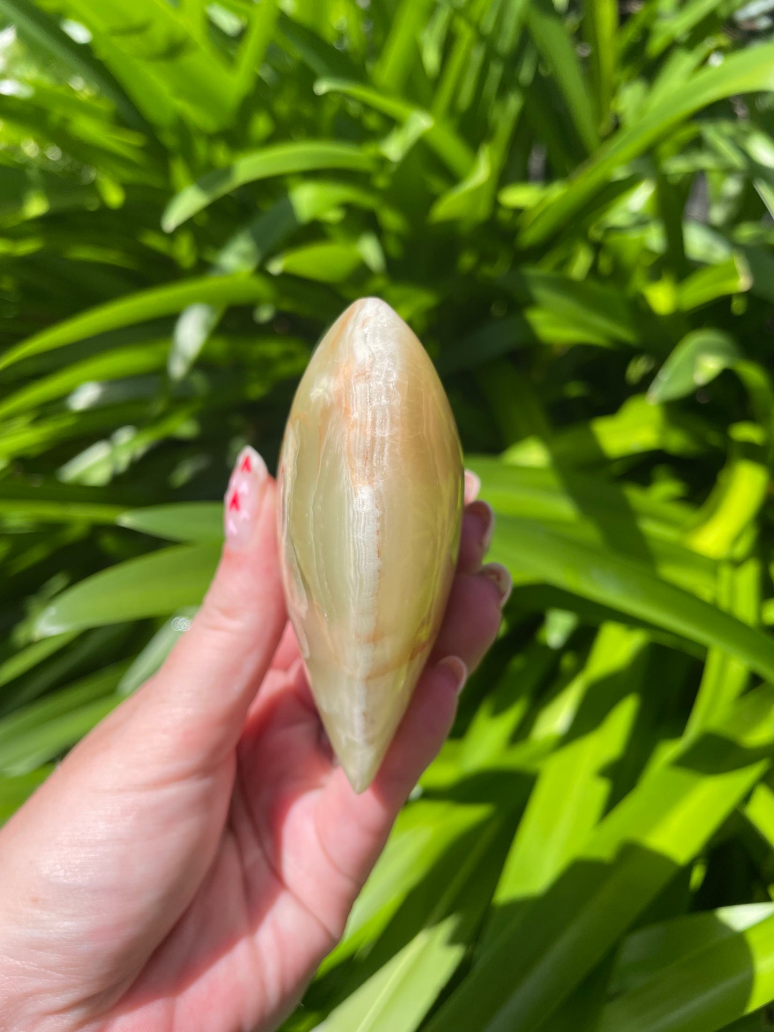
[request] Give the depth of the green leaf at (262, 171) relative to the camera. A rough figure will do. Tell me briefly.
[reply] Looking through the camera, the green leaf at (262, 171) is about 55 centimeters away.
